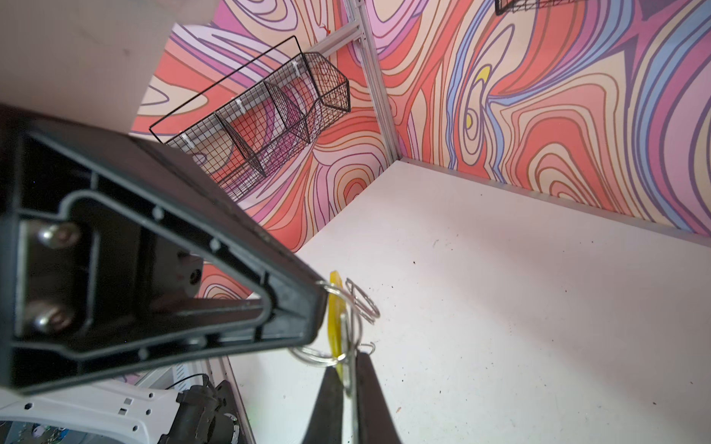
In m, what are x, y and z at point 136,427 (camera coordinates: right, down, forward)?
(-0.289, 0.255, 0.322)

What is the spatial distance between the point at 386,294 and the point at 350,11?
65.2 centimetres

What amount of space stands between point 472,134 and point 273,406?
0.709 metres

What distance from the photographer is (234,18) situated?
20.02 inches

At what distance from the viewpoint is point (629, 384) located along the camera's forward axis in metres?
0.340

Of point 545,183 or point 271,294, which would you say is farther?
point 545,183

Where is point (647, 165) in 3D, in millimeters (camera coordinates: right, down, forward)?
(479, -88, 443)

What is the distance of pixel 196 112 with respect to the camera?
512 millimetres

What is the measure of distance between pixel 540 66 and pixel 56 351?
643 mm

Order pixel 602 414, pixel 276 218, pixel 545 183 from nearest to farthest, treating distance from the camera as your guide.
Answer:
pixel 602 414 < pixel 545 183 < pixel 276 218

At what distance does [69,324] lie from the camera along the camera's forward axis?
6.4cm

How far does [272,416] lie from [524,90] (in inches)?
29.25

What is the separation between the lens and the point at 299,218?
76.5cm

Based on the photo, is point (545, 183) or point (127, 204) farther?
point (545, 183)

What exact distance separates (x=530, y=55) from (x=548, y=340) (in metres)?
0.452

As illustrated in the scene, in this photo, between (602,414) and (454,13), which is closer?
(602,414)

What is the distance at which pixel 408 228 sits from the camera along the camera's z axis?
2.130 feet

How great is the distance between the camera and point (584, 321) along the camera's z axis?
0.399 metres

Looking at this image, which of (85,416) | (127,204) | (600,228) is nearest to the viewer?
(127,204)

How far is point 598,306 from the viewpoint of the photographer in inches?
15.98

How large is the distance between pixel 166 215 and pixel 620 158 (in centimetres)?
65.3

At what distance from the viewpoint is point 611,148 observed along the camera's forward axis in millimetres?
464

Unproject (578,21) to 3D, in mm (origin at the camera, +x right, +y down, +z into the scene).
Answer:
(337, -284, 404)
